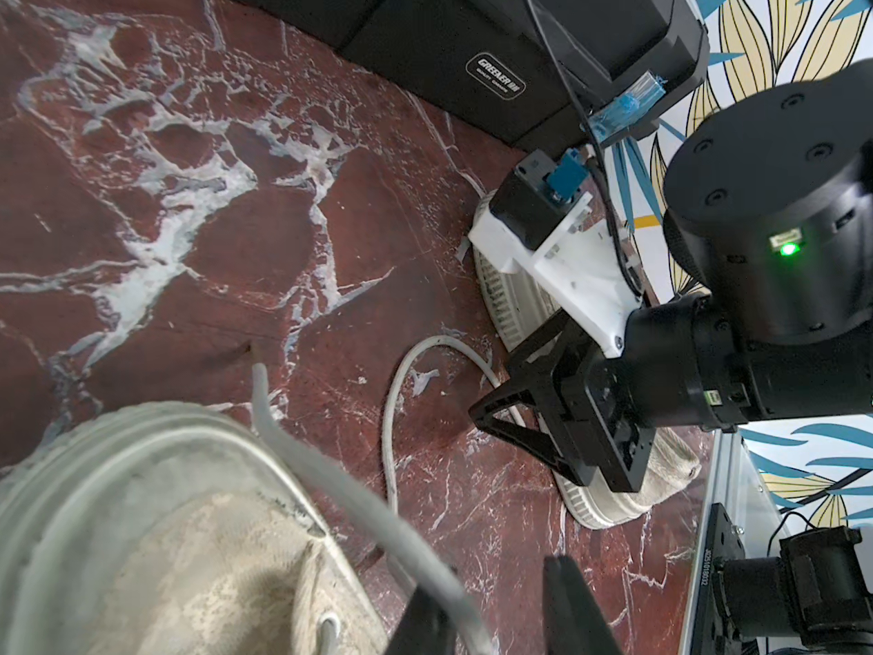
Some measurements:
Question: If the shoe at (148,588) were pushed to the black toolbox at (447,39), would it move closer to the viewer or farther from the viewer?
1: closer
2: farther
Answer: 2

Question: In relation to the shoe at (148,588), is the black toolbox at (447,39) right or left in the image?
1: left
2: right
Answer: 2

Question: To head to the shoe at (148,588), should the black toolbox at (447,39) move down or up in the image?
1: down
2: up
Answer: 1

